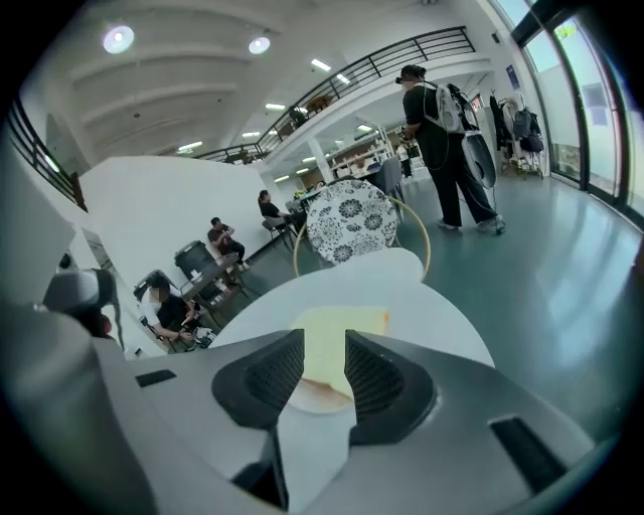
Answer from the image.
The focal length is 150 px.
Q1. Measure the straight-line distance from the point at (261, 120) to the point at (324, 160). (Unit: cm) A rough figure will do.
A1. ~282 cm

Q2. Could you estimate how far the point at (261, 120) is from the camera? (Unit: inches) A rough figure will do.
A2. ~154 in

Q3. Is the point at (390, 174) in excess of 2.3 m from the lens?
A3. No

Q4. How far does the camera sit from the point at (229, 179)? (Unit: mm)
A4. ~3134 mm

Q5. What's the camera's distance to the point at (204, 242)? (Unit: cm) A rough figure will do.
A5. ~251 cm

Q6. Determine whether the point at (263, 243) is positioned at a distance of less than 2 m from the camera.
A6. No

